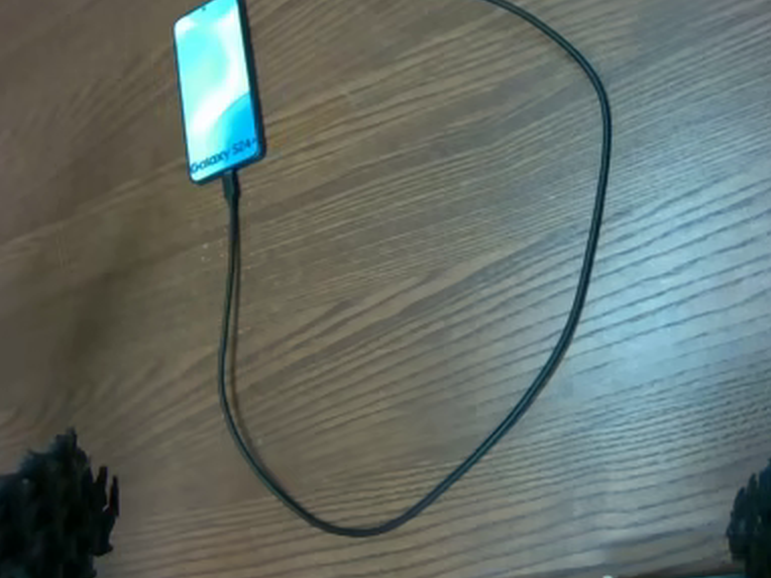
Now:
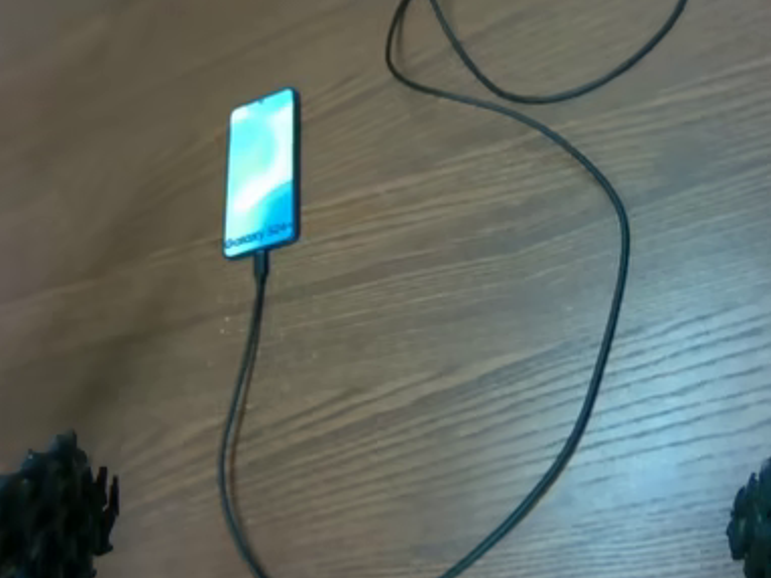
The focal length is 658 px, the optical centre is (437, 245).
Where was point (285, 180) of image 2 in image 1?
[243, 92]
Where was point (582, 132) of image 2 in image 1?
[551, 3]
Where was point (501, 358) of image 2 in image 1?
[488, 256]
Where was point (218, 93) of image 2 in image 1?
[156, 3]
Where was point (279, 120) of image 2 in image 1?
[226, 26]
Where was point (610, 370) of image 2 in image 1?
[600, 257]
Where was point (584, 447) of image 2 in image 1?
[579, 337]
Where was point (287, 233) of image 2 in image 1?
[253, 149]
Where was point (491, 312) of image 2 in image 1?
[473, 209]
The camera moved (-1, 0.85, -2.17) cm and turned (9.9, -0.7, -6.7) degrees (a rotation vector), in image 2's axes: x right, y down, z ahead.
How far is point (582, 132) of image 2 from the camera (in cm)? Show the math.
Match in image 1: (551, 3)
Lens distortion: small
Corrected for the turn = (551, 3) rotated by (-9.9, 0.7, 6.7) degrees = (574, 139)
Disparity in x = 574 − 582 = -8 px, too small to triangulate
Depth by eye ≈ 47.9 cm
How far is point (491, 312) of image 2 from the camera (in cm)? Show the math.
Match in image 1: (473, 209)
Lens distortion: small
Corrected for the turn = (473, 209) rotated by (-9.9, 0.7, 6.7) degrees = (479, 328)
Disparity in y = 328 − 312 = 16 px
Pixels from centre = 328 − 245 = 83 px
Depth = (focal length × move down − pixels from centre × move ahead) ÷ disparity = (658 × 0.85 − 83 × (-2.17)) ÷ 16 = (559.3 − (-180.11)) ÷ 16 = 739.41 ÷ 16 = 46.2 cm
